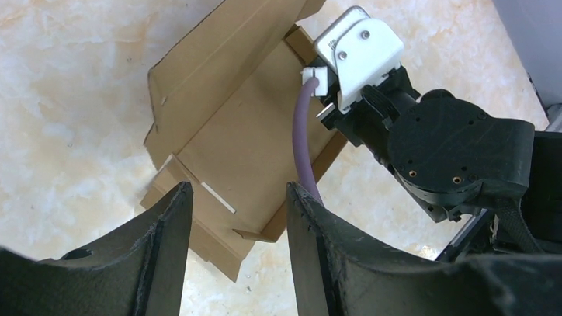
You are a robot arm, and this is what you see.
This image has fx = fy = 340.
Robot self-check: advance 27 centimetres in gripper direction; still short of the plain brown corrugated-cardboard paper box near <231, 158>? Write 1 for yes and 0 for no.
0
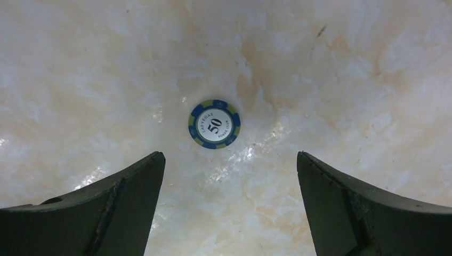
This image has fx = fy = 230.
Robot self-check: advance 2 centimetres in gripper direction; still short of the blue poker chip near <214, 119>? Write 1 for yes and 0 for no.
1
